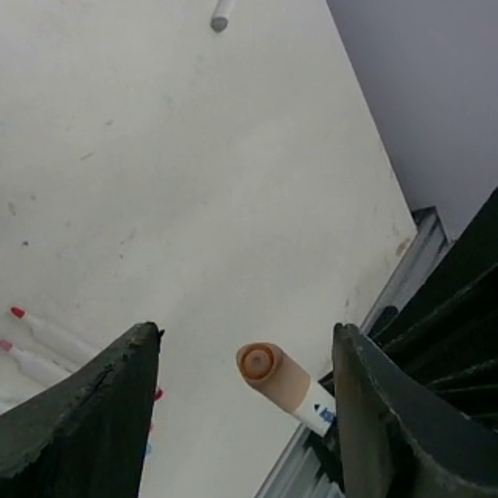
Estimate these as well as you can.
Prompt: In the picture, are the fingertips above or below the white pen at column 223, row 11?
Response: Below.

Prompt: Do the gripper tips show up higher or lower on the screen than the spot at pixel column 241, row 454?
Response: Higher.

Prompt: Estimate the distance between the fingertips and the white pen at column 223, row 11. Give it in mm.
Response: 421mm.

